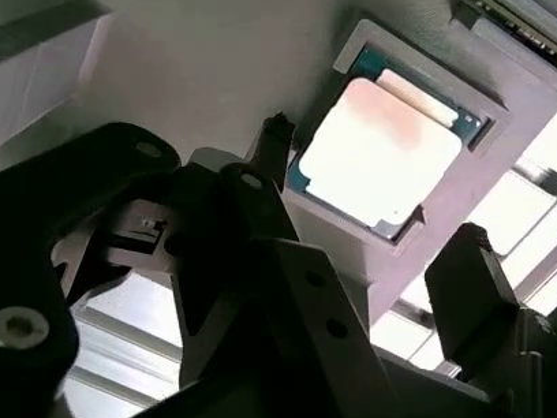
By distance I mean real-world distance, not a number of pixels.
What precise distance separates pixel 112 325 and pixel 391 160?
0.152 metres

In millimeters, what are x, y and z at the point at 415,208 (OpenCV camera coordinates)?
(50, 0, 192)

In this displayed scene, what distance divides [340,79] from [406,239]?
0.060 m

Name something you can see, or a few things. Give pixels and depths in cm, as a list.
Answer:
- cpu [377, 153]: 17.4 cm

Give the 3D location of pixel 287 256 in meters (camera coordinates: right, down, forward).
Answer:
(0.002, 0.008, 0.092)

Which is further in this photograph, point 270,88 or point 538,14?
point 270,88

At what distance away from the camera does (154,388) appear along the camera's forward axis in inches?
10.54

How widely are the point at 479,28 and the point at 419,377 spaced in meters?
0.102

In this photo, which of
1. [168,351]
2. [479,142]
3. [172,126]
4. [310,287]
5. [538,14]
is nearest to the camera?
[310,287]

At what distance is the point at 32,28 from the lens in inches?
5.87

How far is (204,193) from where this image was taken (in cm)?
11.3

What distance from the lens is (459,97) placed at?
0.167 m

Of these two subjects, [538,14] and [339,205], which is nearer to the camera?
[538,14]

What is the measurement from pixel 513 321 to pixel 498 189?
91 mm

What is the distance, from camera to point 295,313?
80mm

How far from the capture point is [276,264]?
0.090 metres

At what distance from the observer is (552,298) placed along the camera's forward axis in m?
0.217

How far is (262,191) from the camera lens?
0.375 ft
